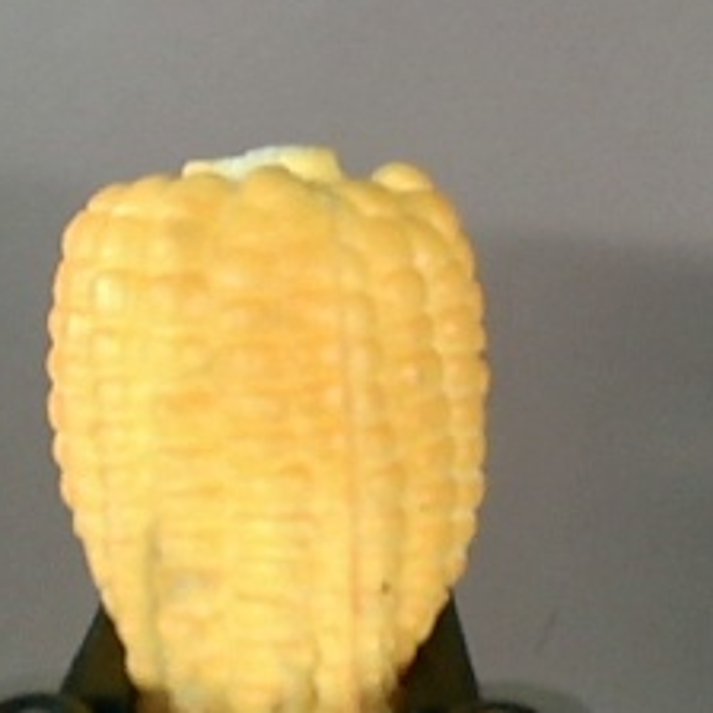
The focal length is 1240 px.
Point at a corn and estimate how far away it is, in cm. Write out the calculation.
Pixel: (262, 326)
Endpoints: (84, 547), (466, 547)
Apparent size = 466 − 84 = 382 px
Real size ≈ 4.2 cm
Distance from the camera = focal length × real size ÷ apparent size = 1240 × 4.2 ÷ 382 = 13.6 cm
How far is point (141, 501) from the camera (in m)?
0.129
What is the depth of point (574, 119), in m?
0.288
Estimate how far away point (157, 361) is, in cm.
13.0
